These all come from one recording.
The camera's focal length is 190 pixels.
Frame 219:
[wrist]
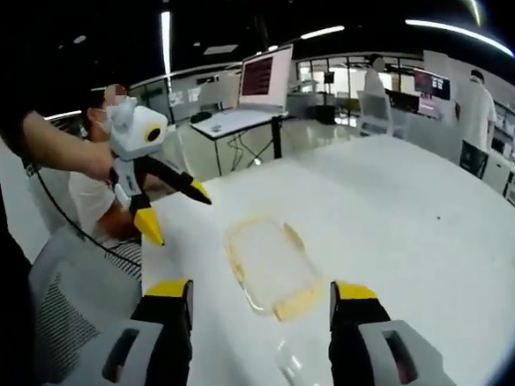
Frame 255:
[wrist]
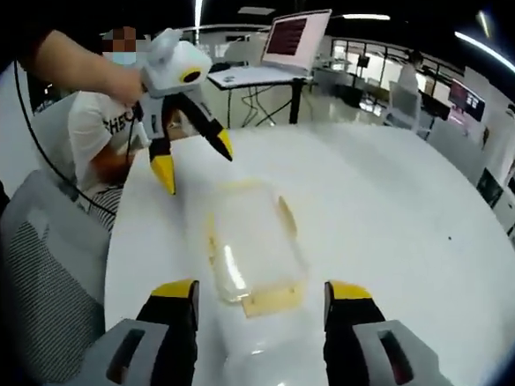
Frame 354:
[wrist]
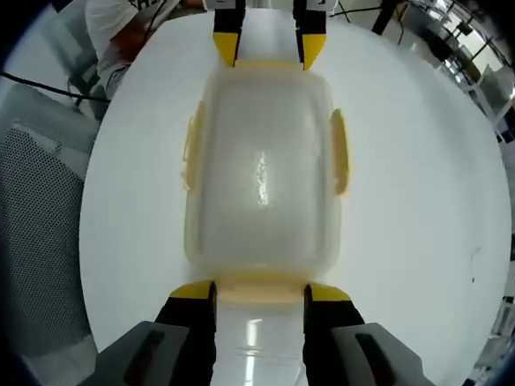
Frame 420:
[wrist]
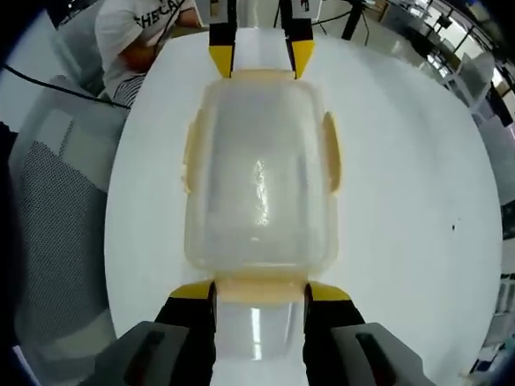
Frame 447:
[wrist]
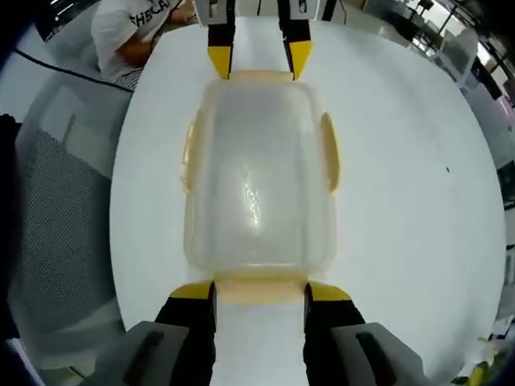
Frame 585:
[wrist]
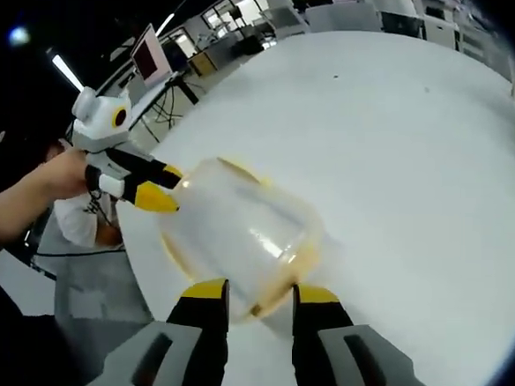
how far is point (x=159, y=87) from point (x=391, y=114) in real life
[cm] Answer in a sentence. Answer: I'd say 70.0 centimetres.
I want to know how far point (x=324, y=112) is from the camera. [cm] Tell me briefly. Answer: About 28.4 centimetres.
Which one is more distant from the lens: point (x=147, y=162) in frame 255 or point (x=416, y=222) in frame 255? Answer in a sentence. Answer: That's point (x=147, y=162) in frame 255.
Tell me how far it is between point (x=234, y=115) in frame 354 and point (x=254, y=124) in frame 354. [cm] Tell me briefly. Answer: Just about 2.2 centimetres.
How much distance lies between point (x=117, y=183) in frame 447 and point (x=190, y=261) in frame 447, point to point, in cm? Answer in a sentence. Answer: It's about 15.7 centimetres.
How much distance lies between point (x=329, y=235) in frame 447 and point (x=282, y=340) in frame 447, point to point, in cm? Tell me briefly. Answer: Around 13.4 centimetres.
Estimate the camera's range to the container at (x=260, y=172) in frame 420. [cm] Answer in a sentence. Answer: I'd say 19.6 centimetres.
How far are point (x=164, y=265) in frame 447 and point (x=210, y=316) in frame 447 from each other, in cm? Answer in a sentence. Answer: That's roughly 14.7 centimetres.
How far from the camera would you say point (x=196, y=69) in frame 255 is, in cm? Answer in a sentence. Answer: It's 17.2 centimetres away.
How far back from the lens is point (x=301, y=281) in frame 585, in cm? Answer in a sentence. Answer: That's 16.7 centimetres.
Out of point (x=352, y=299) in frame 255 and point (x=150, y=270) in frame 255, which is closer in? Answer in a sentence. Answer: Point (x=352, y=299) in frame 255 is closer to the camera.
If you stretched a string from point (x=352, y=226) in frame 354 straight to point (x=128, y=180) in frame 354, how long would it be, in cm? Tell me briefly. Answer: roughly 21.2 centimetres
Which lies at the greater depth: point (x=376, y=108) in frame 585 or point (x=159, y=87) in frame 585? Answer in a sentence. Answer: Point (x=159, y=87) in frame 585 is the more distant one.
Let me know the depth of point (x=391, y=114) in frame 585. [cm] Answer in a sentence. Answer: I'd estimate 22.0 centimetres.
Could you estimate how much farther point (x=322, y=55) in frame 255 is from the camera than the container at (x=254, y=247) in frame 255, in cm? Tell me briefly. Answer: 371.7 centimetres farther.
